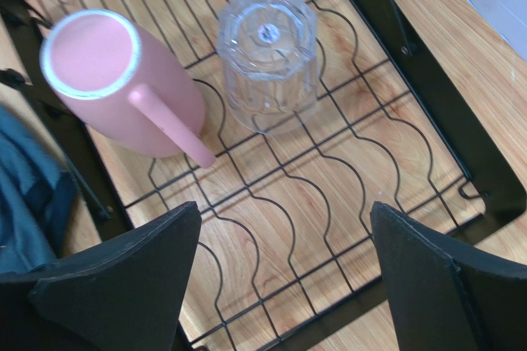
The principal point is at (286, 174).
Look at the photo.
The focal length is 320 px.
Q1. Taking the point where the gripper's fingers meet when closed as the origin, give the x, y, z location of the pink mug in cm along the camera axes, x right, y up, z backward.
A1. -9.6, 7.1, -3.3

Q2. What is the vector from the point where the gripper's fingertips close together to the handle? Camera axes: x right, y up, z backward. Unit: cm.
A2. -8.5, 6.2, -3.9

